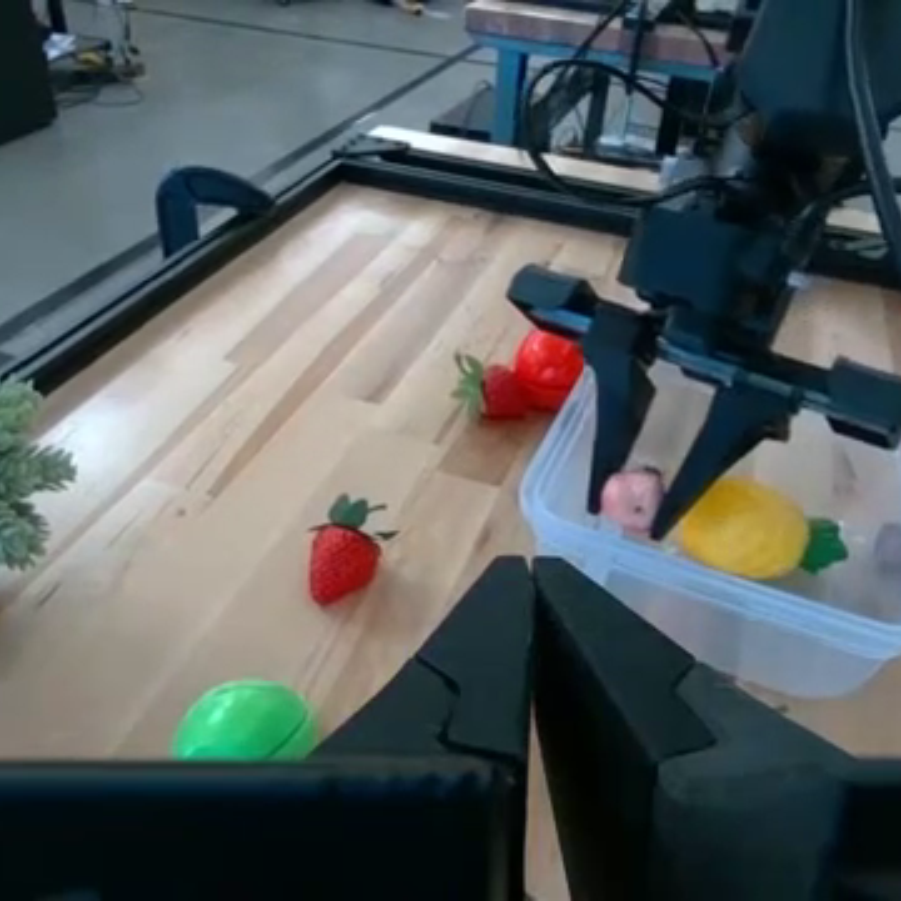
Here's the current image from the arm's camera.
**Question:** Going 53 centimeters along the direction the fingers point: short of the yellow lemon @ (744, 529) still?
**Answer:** no

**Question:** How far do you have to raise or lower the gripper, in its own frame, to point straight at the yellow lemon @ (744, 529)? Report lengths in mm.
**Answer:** The gripper should go 97 millimeters down.

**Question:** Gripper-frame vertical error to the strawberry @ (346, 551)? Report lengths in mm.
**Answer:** Shift 109 millimeters down.

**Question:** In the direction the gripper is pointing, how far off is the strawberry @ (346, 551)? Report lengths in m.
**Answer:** The strawberry @ (346, 551) is 0.233 meters ahead.

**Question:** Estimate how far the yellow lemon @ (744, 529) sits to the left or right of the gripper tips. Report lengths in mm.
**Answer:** Approximately 111 millimeters to the right.

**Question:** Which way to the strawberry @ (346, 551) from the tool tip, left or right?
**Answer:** My answer: left.

